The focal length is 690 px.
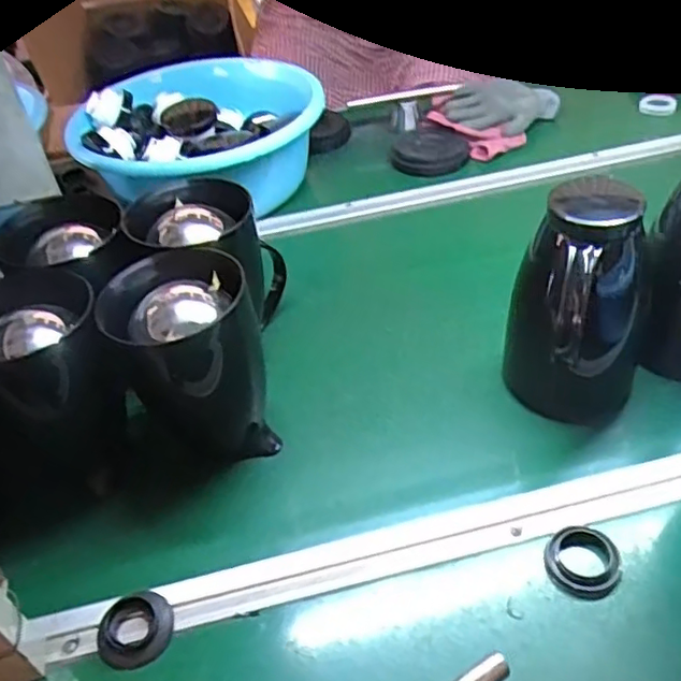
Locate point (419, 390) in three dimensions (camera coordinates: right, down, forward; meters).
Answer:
(0.083, 0.053, 0.724)

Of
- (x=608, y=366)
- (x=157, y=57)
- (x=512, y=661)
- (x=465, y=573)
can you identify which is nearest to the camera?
(x=512, y=661)

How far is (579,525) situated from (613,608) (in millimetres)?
69

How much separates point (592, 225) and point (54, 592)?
53.5cm

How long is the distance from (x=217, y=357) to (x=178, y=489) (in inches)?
5.42

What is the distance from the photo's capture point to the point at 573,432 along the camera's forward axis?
0.666 metres

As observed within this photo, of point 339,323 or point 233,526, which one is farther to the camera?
point 339,323

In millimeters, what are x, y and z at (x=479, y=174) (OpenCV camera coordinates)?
(211, -251, 1037)

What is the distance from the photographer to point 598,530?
1.875ft

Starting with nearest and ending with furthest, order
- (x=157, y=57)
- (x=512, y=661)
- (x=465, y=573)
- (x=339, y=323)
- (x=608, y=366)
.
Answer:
1. (x=512, y=661)
2. (x=465, y=573)
3. (x=608, y=366)
4. (x=339, y=323)
5. (x=157, y=57)

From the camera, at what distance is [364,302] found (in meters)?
0.840

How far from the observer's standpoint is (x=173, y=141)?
2.857 feet

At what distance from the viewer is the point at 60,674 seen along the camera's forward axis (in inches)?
20.59

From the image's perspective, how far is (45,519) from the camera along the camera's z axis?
23.60 inches

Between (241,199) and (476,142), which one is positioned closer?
(241,199)

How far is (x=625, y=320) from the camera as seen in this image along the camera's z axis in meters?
0.610

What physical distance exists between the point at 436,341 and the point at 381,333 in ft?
0.210

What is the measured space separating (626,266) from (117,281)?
43.4cm

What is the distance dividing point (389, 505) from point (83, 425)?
0.946 ft

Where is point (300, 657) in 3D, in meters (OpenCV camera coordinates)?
(-0.030, 0.238, 0.514)

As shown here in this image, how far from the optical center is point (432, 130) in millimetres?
1072

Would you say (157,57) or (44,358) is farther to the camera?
(157,57)

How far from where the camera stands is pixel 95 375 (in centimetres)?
61.5
